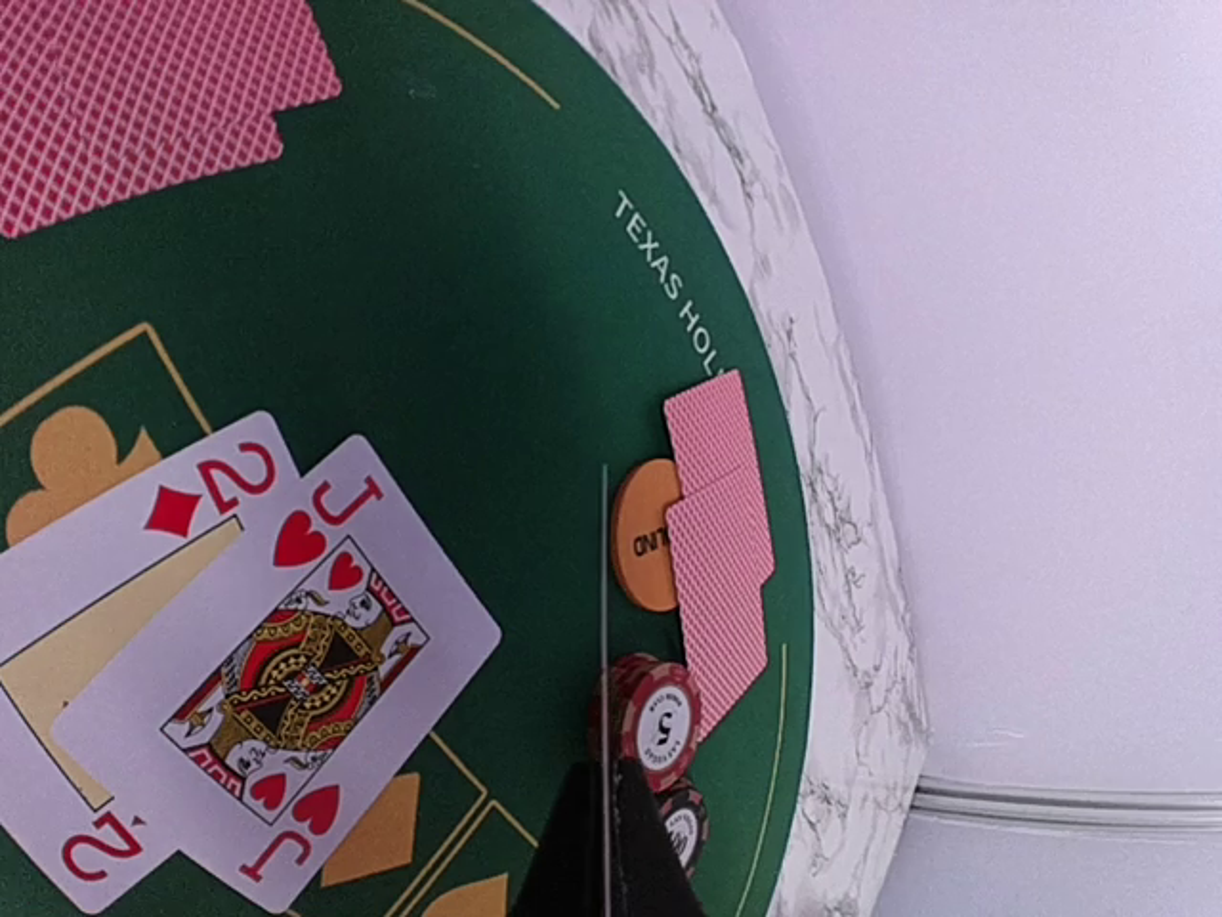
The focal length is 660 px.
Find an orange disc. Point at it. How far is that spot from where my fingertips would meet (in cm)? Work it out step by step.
Where the fingertips would meet: at (602, 787), depth ≈ 9.4 cm
Orange disc: at (646, 495), depth ≈ 20.3 cm
Forward = object depth - fingertip depth = 20.3 - 9.4 = 10.9 cm
Right of the fingertips ≈ 1.5 cm
Down from the fingertips ≈ -3.9 cm
Total distance = sqrt(forward^2 + right^2 + down^2) = sqrt(10.9^2 + 1.5^2 + (-3.9)^2) = 11.7 cm
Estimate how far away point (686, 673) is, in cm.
19.0
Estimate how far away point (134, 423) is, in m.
0.098
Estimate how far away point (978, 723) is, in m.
0.494
